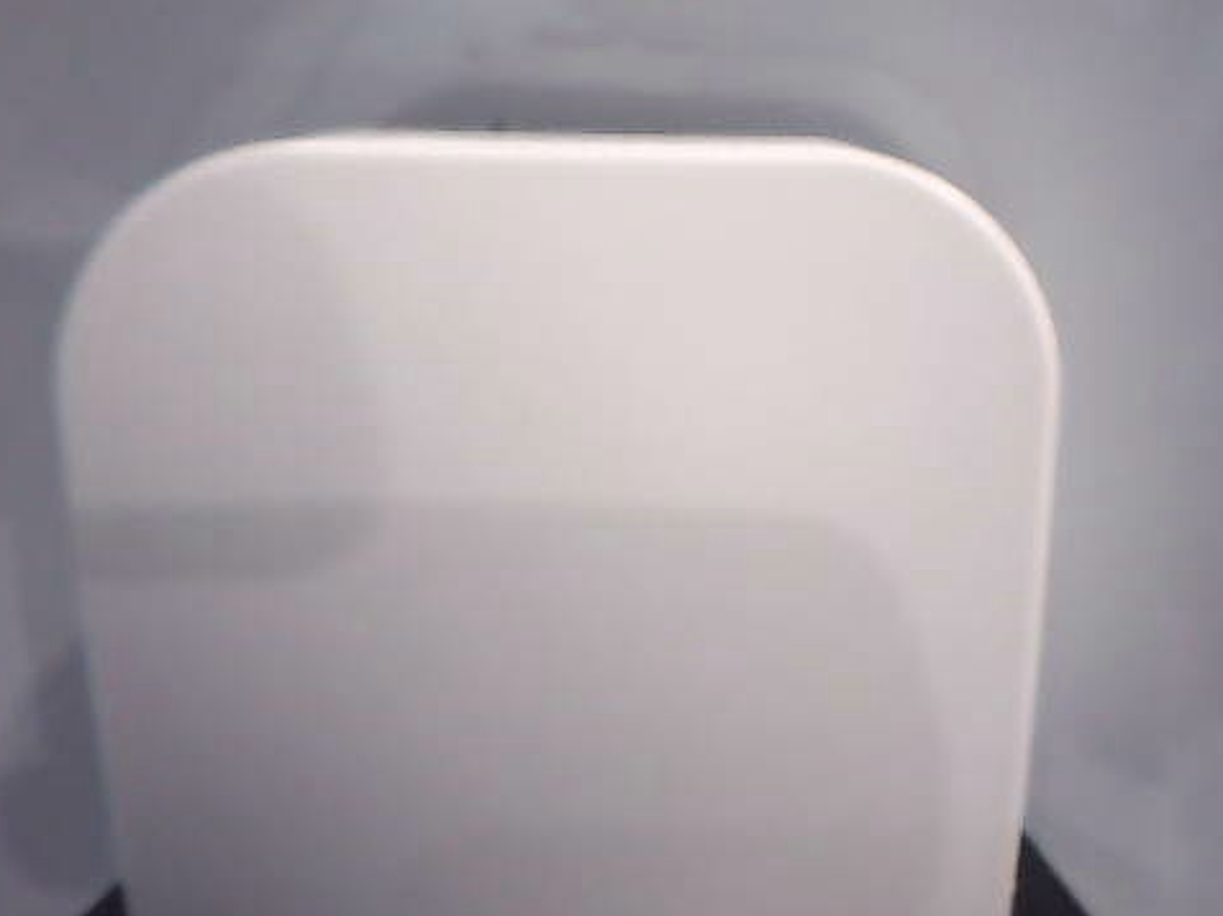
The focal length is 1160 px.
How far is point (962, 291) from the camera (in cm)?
8.0
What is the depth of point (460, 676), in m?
0.080
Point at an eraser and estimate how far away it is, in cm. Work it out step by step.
Pixel: (567, 588)
Opposite edges: (75, 567), (1047, 567)
Span in the image = 1047 - 75 = 972 px
Actual span ≈ 6.5 cm
Depth = focal length * actual span / span in the image = 1160 * 6.5 / 972 = 7.8 cm
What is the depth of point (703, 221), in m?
0.078
